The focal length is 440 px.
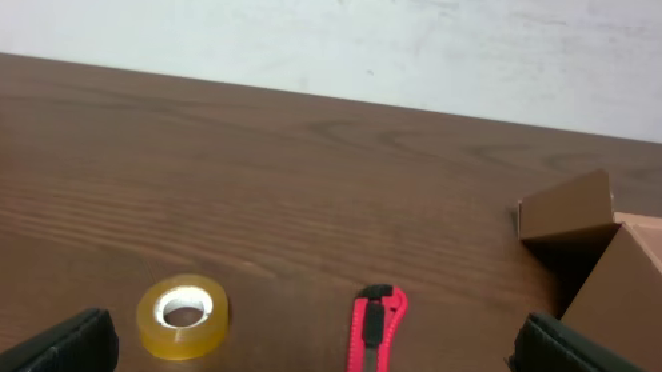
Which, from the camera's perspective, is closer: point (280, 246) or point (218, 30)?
point (280, 246)

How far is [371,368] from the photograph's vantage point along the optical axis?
271 millimetres

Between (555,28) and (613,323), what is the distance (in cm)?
40.1

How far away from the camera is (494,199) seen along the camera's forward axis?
0.450 m

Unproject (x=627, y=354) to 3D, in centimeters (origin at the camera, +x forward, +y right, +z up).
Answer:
(24.1, 16.1, -9.1)

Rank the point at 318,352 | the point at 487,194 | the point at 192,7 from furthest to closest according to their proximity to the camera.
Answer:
the point at 192,7
the point at 487,194
the point at 318,352

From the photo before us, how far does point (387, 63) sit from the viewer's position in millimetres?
575

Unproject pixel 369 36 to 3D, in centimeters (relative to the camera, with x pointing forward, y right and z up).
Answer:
(55.8, 4.8, 19.3)

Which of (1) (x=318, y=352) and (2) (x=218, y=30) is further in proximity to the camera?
(2) (x=218, y=30)

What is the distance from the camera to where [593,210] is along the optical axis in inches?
11.85

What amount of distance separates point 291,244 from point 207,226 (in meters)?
0.074

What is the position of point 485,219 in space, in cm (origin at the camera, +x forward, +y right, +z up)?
(42.2, 14.7, -3.2)

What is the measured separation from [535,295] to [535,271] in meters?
0.030

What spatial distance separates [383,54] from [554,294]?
35.6 cm

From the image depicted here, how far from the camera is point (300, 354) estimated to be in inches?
10.88

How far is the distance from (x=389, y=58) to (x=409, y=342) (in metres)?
0.390

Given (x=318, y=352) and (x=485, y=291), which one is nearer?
(x=318, y=352)

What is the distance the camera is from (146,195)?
38.9 centimetres

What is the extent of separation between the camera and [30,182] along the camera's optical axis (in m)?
0.385

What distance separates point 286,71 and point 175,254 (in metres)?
0.343

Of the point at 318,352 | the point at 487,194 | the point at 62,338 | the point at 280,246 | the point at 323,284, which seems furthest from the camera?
the point at 487,194

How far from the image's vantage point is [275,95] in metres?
0.603

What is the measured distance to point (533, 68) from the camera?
22.09 inches
